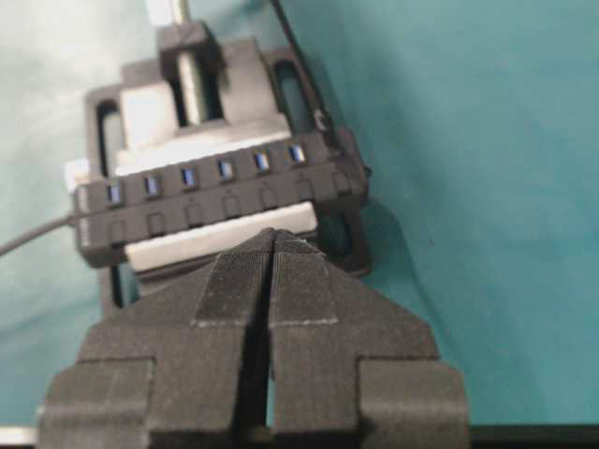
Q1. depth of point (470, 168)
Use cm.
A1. 39.6

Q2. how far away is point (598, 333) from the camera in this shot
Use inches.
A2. 13.4

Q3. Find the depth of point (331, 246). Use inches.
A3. 14.7

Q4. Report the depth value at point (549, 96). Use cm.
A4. 41.9

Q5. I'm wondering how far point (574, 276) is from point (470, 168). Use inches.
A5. 3.6

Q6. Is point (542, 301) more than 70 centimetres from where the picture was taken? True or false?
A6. False.

